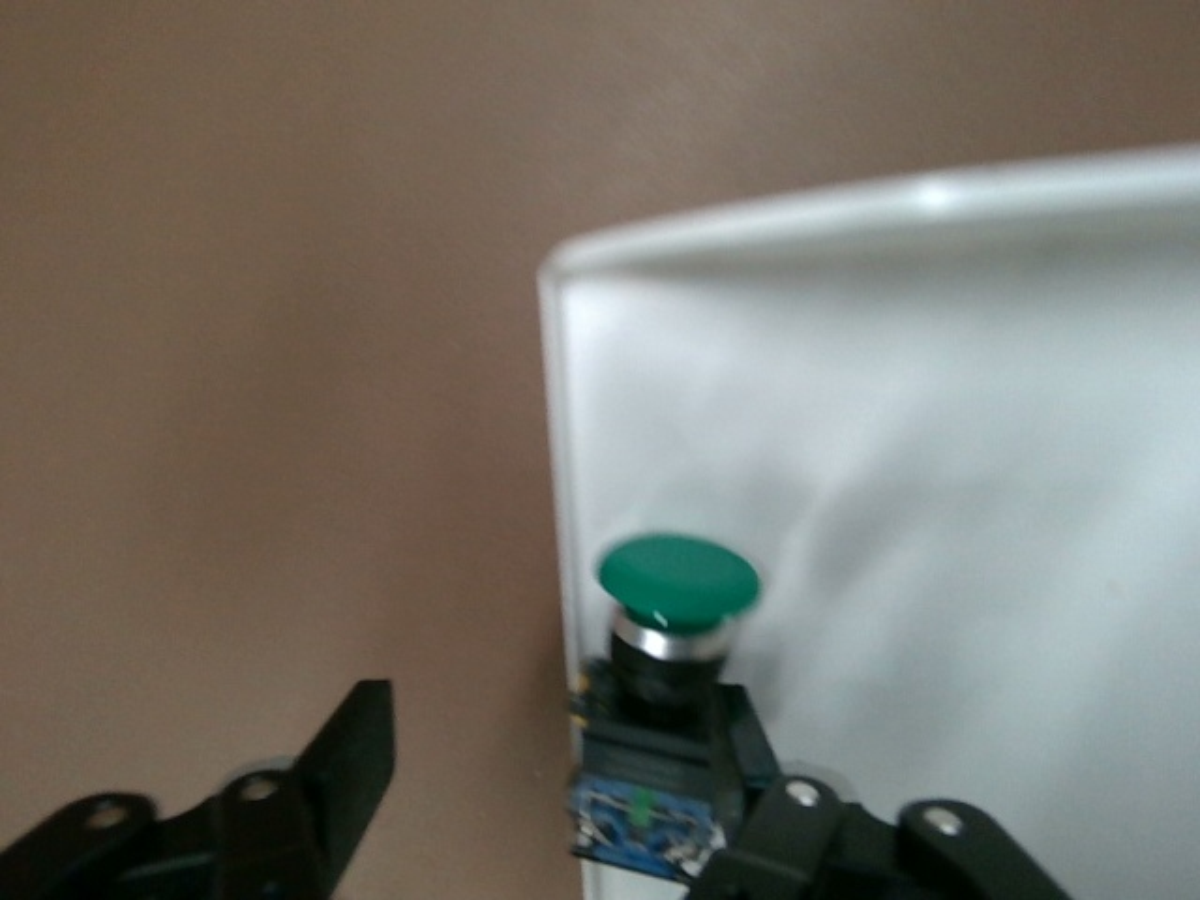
Prompt: How wide must the gripper open to fit around the green cap?
(A) 4 centimetres
(B) 2 centimetres
Response: A

Prompt: what depth is the green cap at
(A) 12 centimetres
(B) 17 centimetres
(C) 25 centimetres
Response: B

